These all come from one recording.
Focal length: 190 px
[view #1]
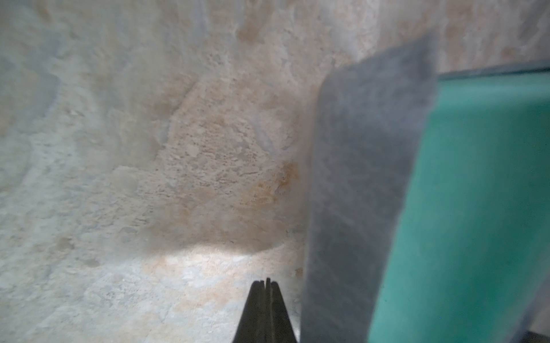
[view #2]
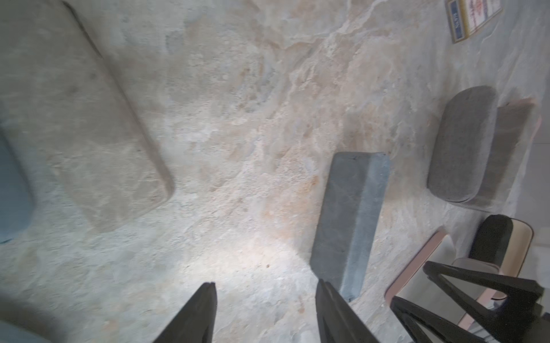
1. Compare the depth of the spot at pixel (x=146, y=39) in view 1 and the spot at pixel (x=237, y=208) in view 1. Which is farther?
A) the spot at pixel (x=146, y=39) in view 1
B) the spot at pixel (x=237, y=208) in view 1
B
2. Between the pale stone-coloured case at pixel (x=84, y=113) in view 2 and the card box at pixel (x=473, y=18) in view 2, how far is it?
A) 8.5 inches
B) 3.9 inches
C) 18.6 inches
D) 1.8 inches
C
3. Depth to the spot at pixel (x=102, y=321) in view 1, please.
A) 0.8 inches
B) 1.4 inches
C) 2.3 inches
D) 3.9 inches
D
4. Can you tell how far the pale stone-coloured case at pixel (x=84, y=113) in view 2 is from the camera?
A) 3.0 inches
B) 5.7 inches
B
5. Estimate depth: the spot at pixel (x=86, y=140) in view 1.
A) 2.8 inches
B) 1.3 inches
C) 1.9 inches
A
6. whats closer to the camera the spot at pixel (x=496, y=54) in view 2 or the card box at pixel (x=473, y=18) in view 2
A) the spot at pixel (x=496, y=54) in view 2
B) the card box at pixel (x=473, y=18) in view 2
B
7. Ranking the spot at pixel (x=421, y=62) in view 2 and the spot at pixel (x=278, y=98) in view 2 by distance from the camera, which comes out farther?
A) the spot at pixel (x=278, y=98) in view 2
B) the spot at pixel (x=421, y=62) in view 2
B
